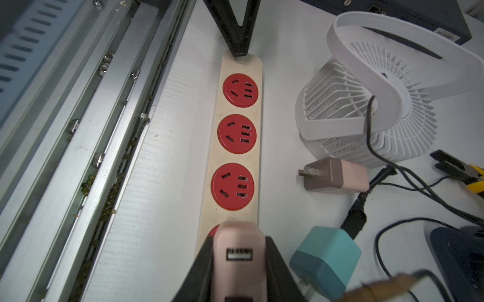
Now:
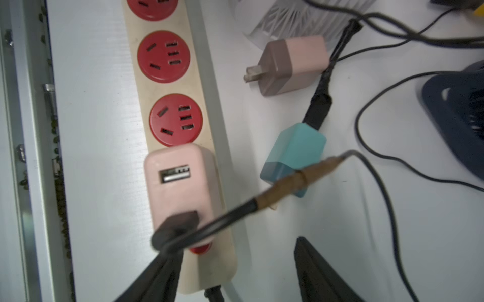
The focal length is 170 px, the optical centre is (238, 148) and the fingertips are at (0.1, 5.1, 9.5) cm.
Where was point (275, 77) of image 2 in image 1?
[328, 184]
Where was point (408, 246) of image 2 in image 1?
out of view
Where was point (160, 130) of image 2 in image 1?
[219, 191]
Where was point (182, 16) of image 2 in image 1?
[257, 110]
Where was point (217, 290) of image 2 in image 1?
out of view
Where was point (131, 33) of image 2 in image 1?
[218, 109]
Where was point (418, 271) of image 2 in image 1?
out of view
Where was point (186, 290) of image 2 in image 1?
out of view
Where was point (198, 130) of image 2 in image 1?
[248, 200]
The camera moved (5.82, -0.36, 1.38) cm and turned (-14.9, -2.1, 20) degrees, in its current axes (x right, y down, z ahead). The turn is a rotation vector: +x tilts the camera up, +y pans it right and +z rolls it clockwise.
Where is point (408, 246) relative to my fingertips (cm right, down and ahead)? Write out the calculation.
In image 1: out of view, so can't triangulate
Depth ≈ 16.4 cm
Right of the camera ≈ 16.5 cm
Down from the camera ≈ 8.8 cm
From the fingertips = (right, down, depth) − fingertips = (16.5, 8.8, 16.4) − (0.1, 5.1, 9.5) = (16.4, 3.7, 6.9) cm
Would closing now pinch that exact spot? no
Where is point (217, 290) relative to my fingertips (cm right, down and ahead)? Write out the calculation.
In image 1: out of view, so can't triangulate
Depth ≈ 12.6 cm
Right of the camera ≈ -1.5 cm
Down from the camera ≈ 9.8 cm
From the fingertips = (right, down, depth) − fingertips = (-1.5, 9.8, 12.6) − (0.1, 5.1, 9.5) = (-1.6, 4.7, 3.1) cm
Would closing now pinch that exact spot? no
